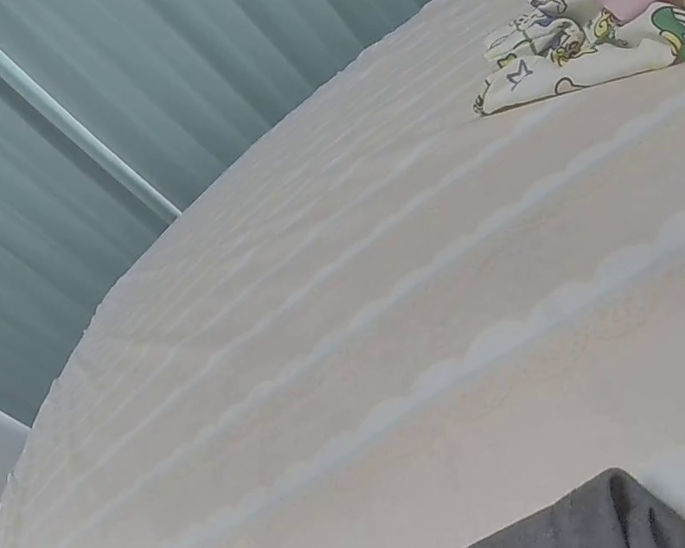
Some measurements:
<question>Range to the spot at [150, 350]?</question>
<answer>approx. 20.9 inches</answer>
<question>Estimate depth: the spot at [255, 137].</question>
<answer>approx. 60.7 inches</answer>
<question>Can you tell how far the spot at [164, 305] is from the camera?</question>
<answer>approx. 24.9 inches</answer>
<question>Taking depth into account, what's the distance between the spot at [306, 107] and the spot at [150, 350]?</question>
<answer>approx. 27.7 inches</answer>
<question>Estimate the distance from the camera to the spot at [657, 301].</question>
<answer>approx. 5.2 inches</answer>
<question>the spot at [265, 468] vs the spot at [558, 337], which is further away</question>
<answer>the spot at [265, 468]</answer>
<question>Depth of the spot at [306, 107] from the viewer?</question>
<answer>approx. 40.8 inches</answer>
